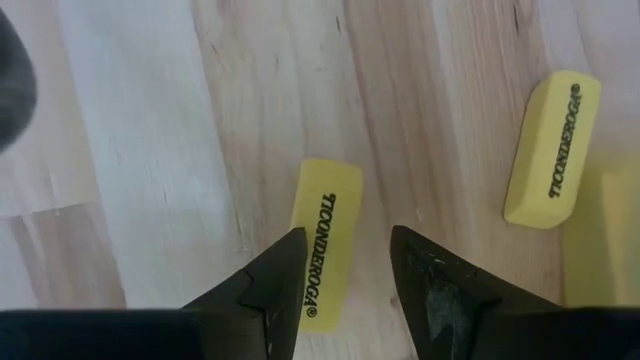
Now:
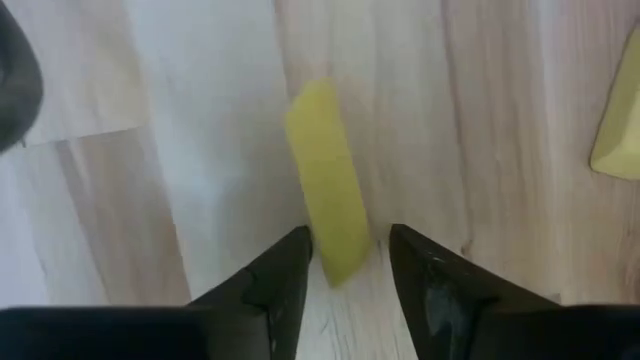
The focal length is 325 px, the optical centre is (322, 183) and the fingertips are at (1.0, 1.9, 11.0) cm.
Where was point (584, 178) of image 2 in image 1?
[499, 230]
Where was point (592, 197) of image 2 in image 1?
[509, 245]
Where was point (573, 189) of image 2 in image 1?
[491, 239]
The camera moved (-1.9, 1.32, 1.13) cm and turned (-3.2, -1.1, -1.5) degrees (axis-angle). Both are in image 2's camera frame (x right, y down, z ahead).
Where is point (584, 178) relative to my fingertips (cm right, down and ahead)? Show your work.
Same point in image 1: (499, 230)
Lens distortion: small
Corrected for the turn = (499, 230) rotated by (3.2, 1.1, 1.5) degrees = (505, 217)
Disparity in x = 505 - 584 = -79 px
Pixels from centre = 505 - 322 = 183 px
Depth = (focal length * move right - pixels from centre * move ahead) / disparity = (325 * (-1.9) - 183 * 1.13) / (-79) = (-617.5 - 206.79) / (-79) = -824.29 / (-79) = 10.4 cm
Right of the camera = (x - centre x) * depth / focal length = (584 - 322) * 10.4 / 325 = 8.4 cm
Down from the camera = (y - centre y) * depth / focal length = (178 - 183) * 10.4 / 325 = -0.2 cm
From the fingertips = (right, down, depth) - fingertips = (8.4, -0.2, 10.4) - (1.0, 1.9, 11.0) = (7.4, -2.1, -0.6) cm
Between the fingers? no
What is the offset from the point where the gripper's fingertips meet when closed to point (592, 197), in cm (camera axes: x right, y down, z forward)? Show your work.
Same point in image 1: (509, 245)
Lens distortion: small
Corrected for the turn = (509, 245) rotated by (3.2, 1.1, 1.5) degrees = (514, 232)
Disparity in x = 514 - 592 = -78 px
Pixels from centre = 514 - 322 = 192 px
Depth = (focal length * move right - pixels from centre * move ahead) / disparity = (325 * (-1.9) - 192 * 1.13) / (-78) = (-617.5 - 216.96) / (-78) = -834.46 / (-78) = 10.7 cm
Right of the camera = (x - centre x) * depth / focal length = (592 - 322) * 10.7 / 325 = 8.9 cm
Down from the camera = (y - centre y) * depth / focal length = (197 - 183) * 10.7 / 325 = 0.5 cm
From the fingertips = (right, down, depth) - fingertips = (8.9, 0.5, 10.7) - (1.0, 1.9, 11.0) = (7.9, -1.4, -0.3) cm
Between the fingers? no
